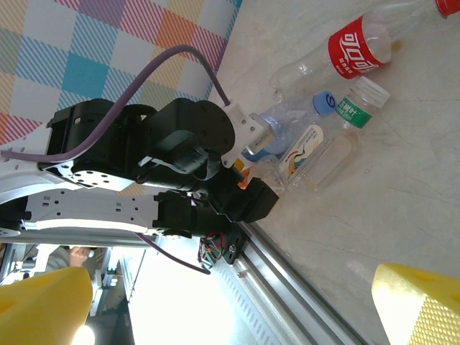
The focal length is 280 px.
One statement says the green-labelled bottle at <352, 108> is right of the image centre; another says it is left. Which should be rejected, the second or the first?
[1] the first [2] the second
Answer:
2
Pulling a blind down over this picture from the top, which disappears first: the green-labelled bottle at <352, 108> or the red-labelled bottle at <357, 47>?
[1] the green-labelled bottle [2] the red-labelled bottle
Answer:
2
